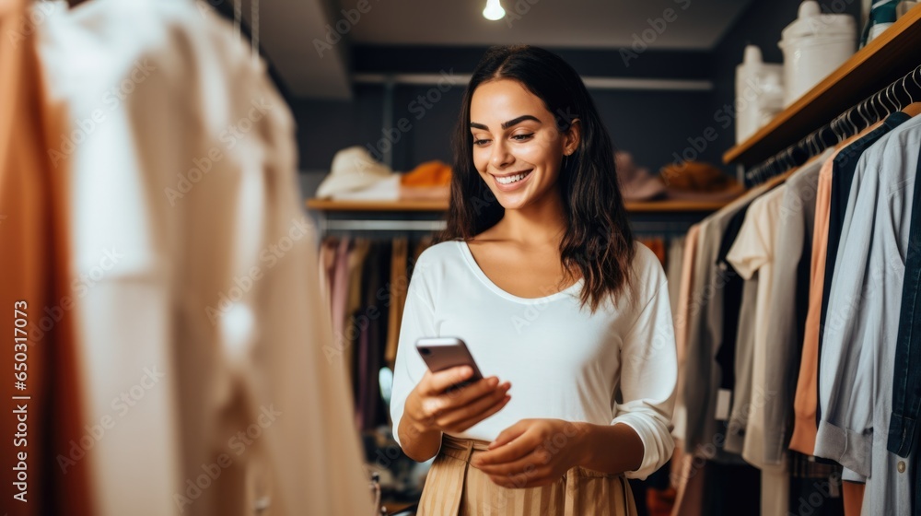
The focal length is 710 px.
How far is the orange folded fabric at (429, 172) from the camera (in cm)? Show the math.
Edge pixels: (401, 176), (451, 174)
True span ≈ 24.1 cm
Apparent span = √((451 − 401)² + (176 − 174)²) = 50 px
Depth = focal length × true span ÷ apparent span = 710 × 24.1 ÷ 50 = 342.2 cm
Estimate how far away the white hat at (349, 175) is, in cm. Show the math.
Edge pixels: (316, 192), (392, 173)
True span ≈ 38.1 cm
Apparent span = √((392 − 316)² + (192 − 173)²) = 78 px
Depth = focal length × true span ÷ apparent span = 710 × 38.1 ÷ 78 = 346.8 cm
